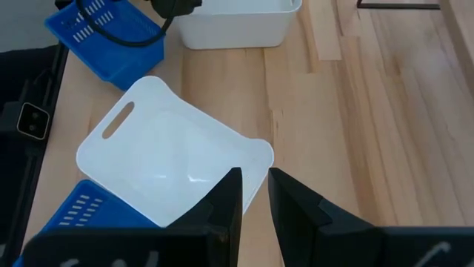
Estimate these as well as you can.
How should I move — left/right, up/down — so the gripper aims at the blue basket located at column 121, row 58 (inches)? Slide 8 in to the left and 1 in up.
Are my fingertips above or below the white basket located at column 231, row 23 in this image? In the image, the fingertips are below the white basket located at column 231, row 23.
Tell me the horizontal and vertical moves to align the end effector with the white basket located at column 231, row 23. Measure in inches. 1 in to the left and 3 in up in the tool frame.
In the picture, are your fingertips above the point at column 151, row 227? Yes.
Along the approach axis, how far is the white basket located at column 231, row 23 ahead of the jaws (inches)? About 12 in along the axis.
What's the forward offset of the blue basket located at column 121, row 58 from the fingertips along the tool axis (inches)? 13 in more.
